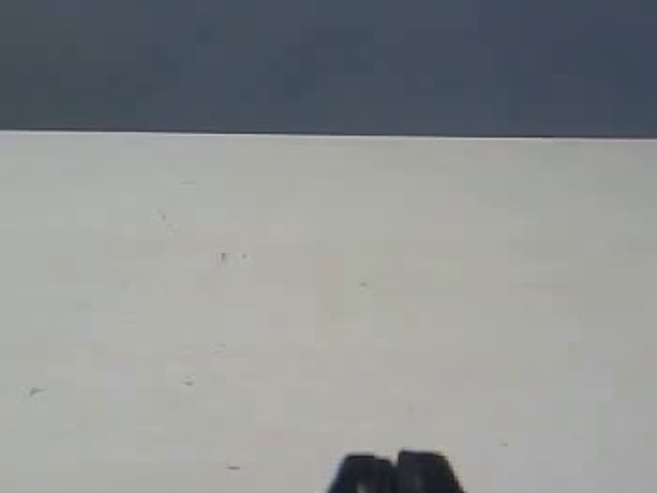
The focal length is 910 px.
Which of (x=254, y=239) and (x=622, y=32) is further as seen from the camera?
(x=622, y=32)

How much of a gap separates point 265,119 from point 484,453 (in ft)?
1.845

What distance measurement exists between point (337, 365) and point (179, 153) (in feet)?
0.858

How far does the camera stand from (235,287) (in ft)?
1.652

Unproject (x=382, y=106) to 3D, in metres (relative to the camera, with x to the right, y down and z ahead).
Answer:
(0.052, -0.134, 0.881)

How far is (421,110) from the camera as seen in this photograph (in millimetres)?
880

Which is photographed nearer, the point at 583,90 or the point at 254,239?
the point at 254,239

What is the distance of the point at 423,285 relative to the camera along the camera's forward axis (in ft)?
1.652

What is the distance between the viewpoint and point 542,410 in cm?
41.3

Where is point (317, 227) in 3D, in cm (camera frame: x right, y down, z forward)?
(-0.7, -1.1, 55.9)

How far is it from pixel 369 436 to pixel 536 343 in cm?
11.0

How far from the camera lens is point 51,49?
86.9 cm

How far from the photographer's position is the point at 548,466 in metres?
0.382

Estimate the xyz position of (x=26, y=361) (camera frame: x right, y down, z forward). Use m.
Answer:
(-0.142, 0.055, 0.449)

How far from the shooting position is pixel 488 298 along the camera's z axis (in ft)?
1.610

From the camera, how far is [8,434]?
1.331 feet

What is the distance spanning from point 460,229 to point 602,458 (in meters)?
0.202

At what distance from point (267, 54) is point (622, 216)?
0.410 m

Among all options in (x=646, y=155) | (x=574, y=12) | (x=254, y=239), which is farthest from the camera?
(x=574, y=12)

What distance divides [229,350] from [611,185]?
297mm

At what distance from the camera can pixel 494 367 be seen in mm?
440

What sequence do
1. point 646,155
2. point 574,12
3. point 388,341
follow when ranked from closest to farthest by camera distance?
1. point 388,341
2. point 646,155
3. point 574,12

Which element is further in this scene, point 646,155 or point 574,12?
point 574,12
